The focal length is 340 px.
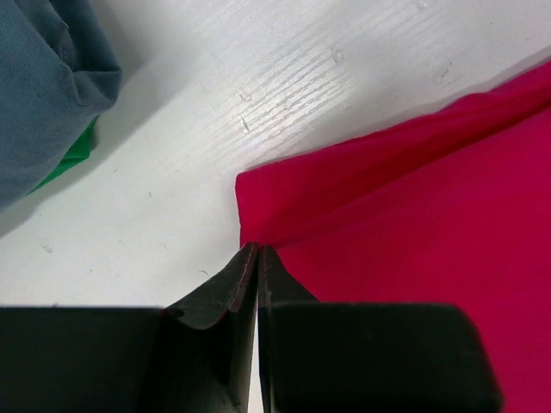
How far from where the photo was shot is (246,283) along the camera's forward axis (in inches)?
3.88

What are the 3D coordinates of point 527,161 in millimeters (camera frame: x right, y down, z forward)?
(103, -20, 134)

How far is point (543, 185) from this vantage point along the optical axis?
5.36 inches

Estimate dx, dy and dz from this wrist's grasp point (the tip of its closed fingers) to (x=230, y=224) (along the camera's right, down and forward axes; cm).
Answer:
(-1.7, -1.0, 3.0)

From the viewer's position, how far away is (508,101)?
0.412 feet

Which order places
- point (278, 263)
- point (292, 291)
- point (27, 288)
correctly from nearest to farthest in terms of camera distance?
1. point (292, 291)
2. point (278, 263)
3. point (27, 288)

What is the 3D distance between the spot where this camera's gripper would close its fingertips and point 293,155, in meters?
0.047

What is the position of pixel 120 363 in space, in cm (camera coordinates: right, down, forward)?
(-1.4, 1.4, 3.2)

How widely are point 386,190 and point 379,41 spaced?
6.2 cm

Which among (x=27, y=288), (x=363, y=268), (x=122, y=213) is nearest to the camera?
(x=363, y=268)

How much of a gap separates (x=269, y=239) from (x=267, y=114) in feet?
0.205

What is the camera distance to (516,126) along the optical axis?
0.129 meters

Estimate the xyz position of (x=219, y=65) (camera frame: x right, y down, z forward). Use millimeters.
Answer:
(-24, -66, 151)

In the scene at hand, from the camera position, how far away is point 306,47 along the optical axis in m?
0.140

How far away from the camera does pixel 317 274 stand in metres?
0.178

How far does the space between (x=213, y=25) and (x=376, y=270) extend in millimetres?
139

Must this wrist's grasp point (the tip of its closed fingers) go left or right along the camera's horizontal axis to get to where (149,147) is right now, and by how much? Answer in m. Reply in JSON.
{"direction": "left", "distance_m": 0.058}

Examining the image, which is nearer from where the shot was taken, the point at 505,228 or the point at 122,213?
the point at 505,228

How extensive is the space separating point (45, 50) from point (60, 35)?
0.065 ft

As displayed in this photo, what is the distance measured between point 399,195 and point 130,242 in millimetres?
153

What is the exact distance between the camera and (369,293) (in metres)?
0.178

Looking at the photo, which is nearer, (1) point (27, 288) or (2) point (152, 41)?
(2) point (152, 41)

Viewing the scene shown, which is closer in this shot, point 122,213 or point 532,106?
point 532,106

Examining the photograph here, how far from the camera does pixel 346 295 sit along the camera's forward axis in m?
0.181

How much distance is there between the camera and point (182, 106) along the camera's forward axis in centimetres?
16.2

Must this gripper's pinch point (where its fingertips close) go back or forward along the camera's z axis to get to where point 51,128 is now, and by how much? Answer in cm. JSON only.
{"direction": "back", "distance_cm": 3.6}

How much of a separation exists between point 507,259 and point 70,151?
0.698ft
